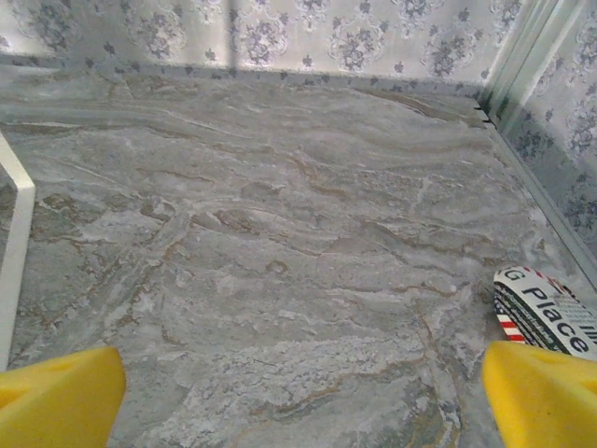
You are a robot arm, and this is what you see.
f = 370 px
Along the camera's viewing axis, point (118, 242) is 25.5 cm out.
Along the camera's viewing axis, point (251, 99) is 39.8 cm out.
Along the camera's viewing axis, point (555, 36) is 40.2 cm out.
Along the camera's viewing axis, point (348, 192) is 31.1 cm out.
Along the camera's viewing axis, point (143, 197) is 28.6 cm out.
